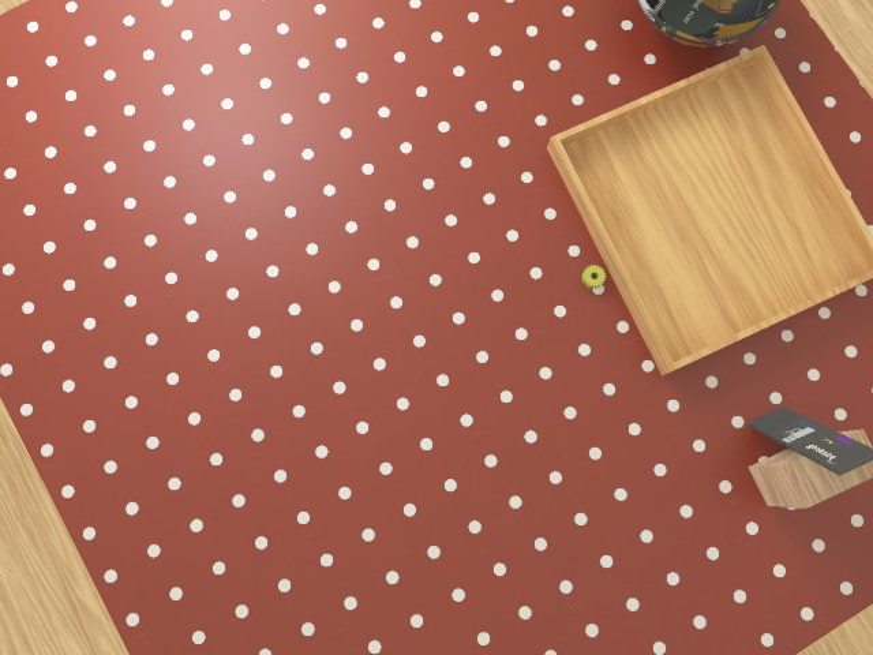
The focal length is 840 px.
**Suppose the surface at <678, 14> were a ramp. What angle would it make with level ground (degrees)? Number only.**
0

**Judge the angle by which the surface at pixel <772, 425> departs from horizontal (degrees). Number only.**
68

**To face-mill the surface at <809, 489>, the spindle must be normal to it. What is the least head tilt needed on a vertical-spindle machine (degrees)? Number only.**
0

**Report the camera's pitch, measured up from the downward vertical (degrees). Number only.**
10

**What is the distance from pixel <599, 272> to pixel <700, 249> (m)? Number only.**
0.11

